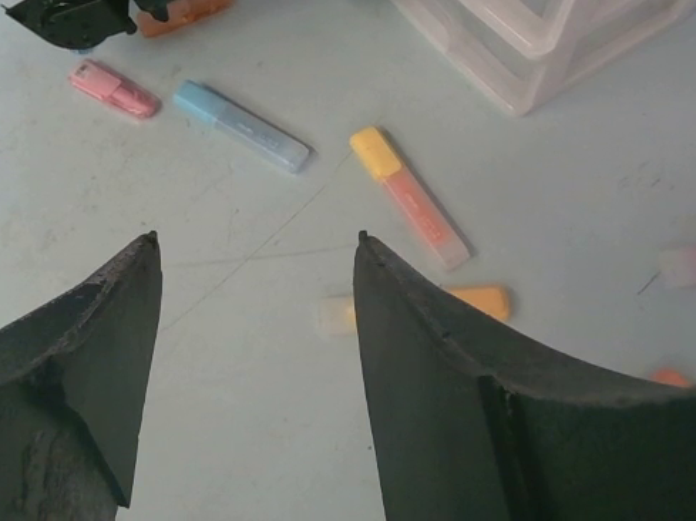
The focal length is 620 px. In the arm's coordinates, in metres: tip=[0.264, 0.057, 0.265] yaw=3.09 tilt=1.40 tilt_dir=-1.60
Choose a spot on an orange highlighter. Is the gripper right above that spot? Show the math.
Orange highlighter: pixel (385, 165)
Where the gripper would land: (318, 411)
Error right in the picture ≈ 0.054 m
Error up in the picture ≈ 0.157 m
Picture right, in the arm's axes = (cos(yaw), sin(yaw)) = (cos(3.09), sin(3.09)) = (-0.999, 0.052)
Picture up, in the arm's axes = (-sin(yaw), cos(yaw)) = (-0.052, -0.999)
Move = error right · picture right + error up · picture up = 0.054 · (-0.999, 0.052) + 0.157 · (-0.052, -0.999) = (-0.062, -0.154) m
New position = tip + move = (0.264, 0.057) + (-0.062, -0.154) = (0.202, -0.097) m
Length of the move = √((-0.062)² + (-0.154)²) = 0.166 m
Lined up (within 0.02 m)? 0.166 ≥ 0.02, so no
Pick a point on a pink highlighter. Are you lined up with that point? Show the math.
Pink highlighter: pixel (91, 79)
Where the gripper would land: (318, 411)
Error right in the picture ≈ -0.175 m
Error up in the picture ≈ 0.260 m
Picture right, in the arm's axes = (cos(yaw), sin(yaw)) = (cos(3.09), sin(3.09)) = (-0.999, 0.052)
Picture up, in the arm's axes = (-sin(yaw), cos(yaw)) = (-0.052, -0.999)
Move = error right · picture right + error up · picture up = -0.175 · (-0.999, 0.052) + 0.260 · (-0.052, -0.999) = (0.161, -0.269) m
New position = tip + move = (0.264, 0.057) + (0.161, -0.269) = (0.425, -0.212) m
Length of the move = √(0.161² + (-0.269)²) = 0.313 m
Lined up (within 0.02 m)? 0.313 ≥ 0.02, so no
